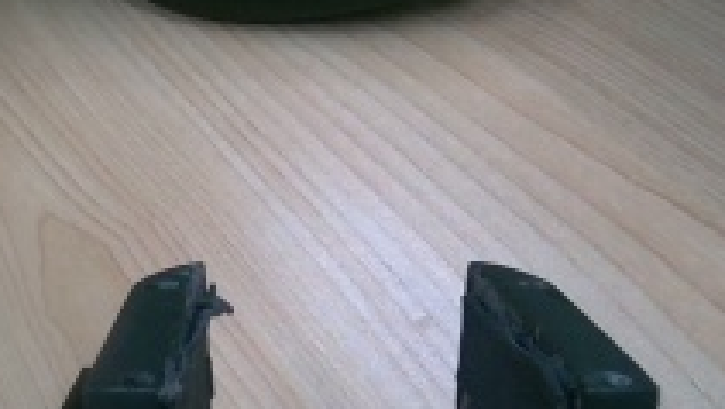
need distance point (46, 218) to point (582, 372)
(Unit: meters) Just the number.
Answer:
0.171
Distance from point (290, 297) to point (238, 338) (meters)? Just the number.
Answer:
0.016
Compare point (489, 396) with point (46, 218): which one is closer to the camera?
Answer:
point (489, 396)
Check if point (238, 338) is closer to camera than point (36, 80). Return a boolean.
Answer:
True
